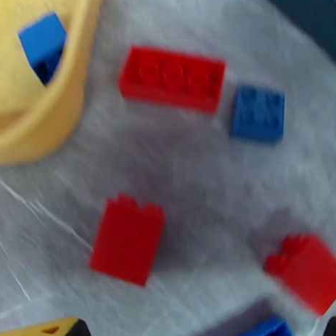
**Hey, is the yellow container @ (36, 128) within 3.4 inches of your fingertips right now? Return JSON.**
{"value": false}

